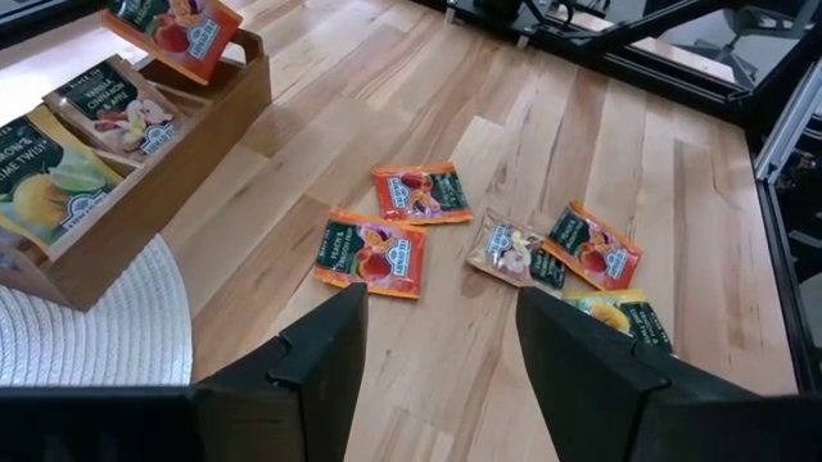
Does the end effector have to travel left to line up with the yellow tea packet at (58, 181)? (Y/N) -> Y
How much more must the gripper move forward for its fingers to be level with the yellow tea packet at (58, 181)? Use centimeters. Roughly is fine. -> Something like 14 cm.
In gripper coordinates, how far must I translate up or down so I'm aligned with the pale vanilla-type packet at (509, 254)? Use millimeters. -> Go 71 mm down.
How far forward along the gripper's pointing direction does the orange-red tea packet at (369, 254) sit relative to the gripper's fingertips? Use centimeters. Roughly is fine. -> Approximately 18 cm.
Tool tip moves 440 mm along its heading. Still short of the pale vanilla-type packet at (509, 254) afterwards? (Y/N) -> N
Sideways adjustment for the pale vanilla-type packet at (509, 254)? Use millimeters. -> That's 64 mm to the right.
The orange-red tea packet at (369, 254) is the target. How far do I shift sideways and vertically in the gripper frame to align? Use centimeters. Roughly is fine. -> It's 4 cm to the left and 6 cm down in the gripper's frame.
